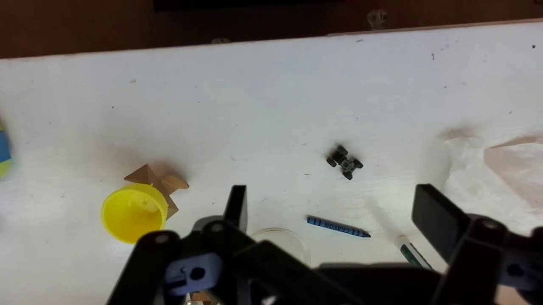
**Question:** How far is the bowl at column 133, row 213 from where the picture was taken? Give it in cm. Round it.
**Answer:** Close to 32 cm.

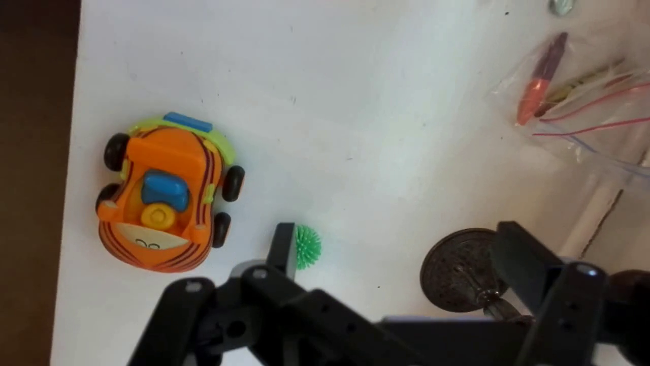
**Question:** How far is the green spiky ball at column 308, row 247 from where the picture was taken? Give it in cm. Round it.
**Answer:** Close to 30 cm.

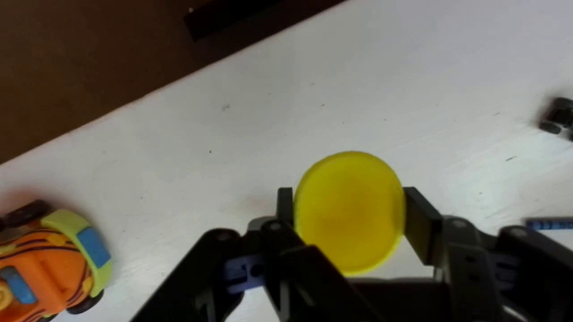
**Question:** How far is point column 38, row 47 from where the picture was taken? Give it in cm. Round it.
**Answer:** Close to 111 cm.

